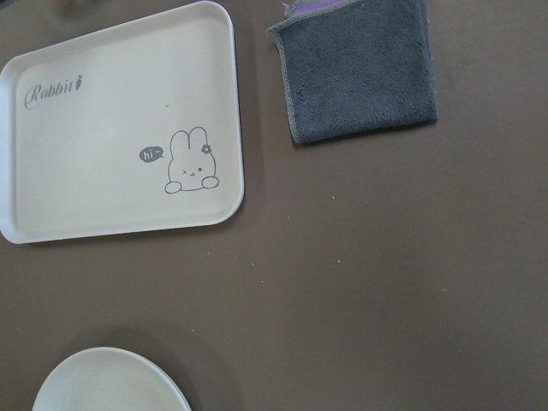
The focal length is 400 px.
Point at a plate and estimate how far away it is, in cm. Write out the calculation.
Position in the image: (121, 141)
Edges: (106, 29), (126, 232)
Size in pixels = sqrt((126 - 106)**2 + (232 - 29)**2) = 204 px
Physical size ~ 22.7 cm
Distance = focal length * physical size / size in pixels = 400 * 22.7 / 204 = 44.5 cm
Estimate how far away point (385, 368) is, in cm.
32.4
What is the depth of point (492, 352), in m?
0.300
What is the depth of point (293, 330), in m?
0.350
